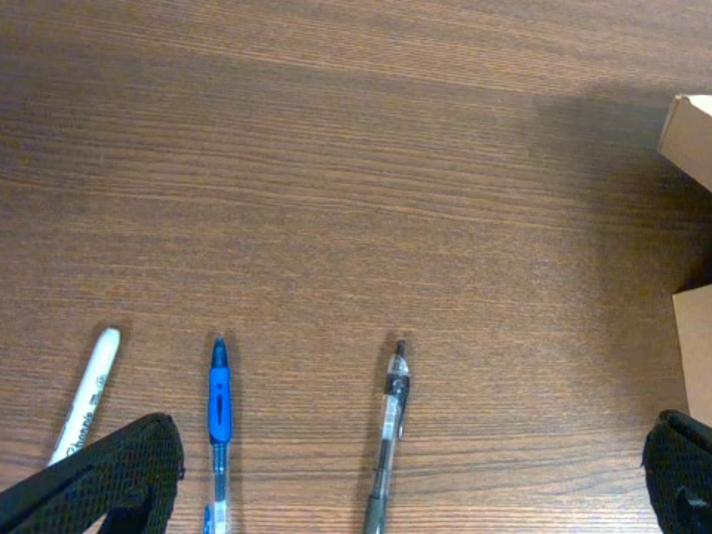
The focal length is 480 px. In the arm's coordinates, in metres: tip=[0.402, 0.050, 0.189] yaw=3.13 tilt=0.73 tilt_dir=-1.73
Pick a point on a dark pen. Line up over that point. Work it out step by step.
Dark pen: at (389, 423)
Where the gripper would land: (376, 410)
Offset right in the picture ≈ 0.007 m
Offset up in the picture ≈ -0.007 m
Picture right, in the arm's axes = (cos(yaw), sin(yaw)) = (cos(3.13), sin(3.13)) = (-1.000, 0.012)
Picture up, in the arm's axes = (-sin(yaw), cos(yaw)) = (-0.012, -1.000)
Move = offset right × picture right + offset up × picture up = 0.007 × (-1.000, 0.012) + (-0.007) × (-0.012, -1.000) = (-0.007, 0.007) m
Target = tip + move = (0.402, 0.050) + (-0.007, 0.007) = (0.395, 0.057) m
Length of the move = √((-0.007)² + 0.007²) = 0.010 m
Lined up already (within 0.02 m)? 0.010 < 0.02, so yes
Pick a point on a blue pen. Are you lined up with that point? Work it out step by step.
Blue pen: at (218, 408)
Where the gripper would land: (376, 410)
Offset right in the picture ≈ -0.087 m
Offset up in the picture ≈ 0.001 m
Picture right, in the arm's axes = (cos(yaw), sin(yaw)) = (cos(3.13), sin(3.13)) = (-1.000, 0.012)
Picture up, in the arm's axes = (-sin(yaw), cos(yaw)) = (-0.012, -1.000)
Move = offset right × picture right + offset up × picture up = -0.087 × (-1.000, 0.012) + 0.001 × (-0.012, -1.000) = (0.087, -0.002) m
Target = tip + move = (0.402, 0.050) + (0.087, -0.002) = (0.489, 0.048) m
Length of the move = √(0.087² + (-0.002)²) = 0.087 m
Lined up (within 0.02 m)? 0.087 ≥ 0.02, so no
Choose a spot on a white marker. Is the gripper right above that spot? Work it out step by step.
White marker: at (86, 393)
Where the gripper would land: (376, 410)
Offset right in the picture ≈ -0.156 m
Offset up in the picture ≈ 0.007 m
Picture right, in the arm's axes = (cos(yaw), sin(yaw)) = (cos(3.13), sin(3.13)) = (-1.000, 0.012)
Picture up, in the arm's axes = (-sin(yaw), cos(yaw)) = (-0.012, -1.000)
Move = offset right × picture right + offset up × picture up = -0.156 × (-1.000, 0.012) + 0.007 × (-0.012, -1.000) = (0.156, -0.009) m
Target = tip + move = (0.402, 0.050) + (0.156, -0.009) = (0.558, 0.041) m
Length of the move = √(0.156² + (-0.009)²) = 0.156 m
Lined up (within 0.02 m)? 0.156 ≥ 0.02, so no
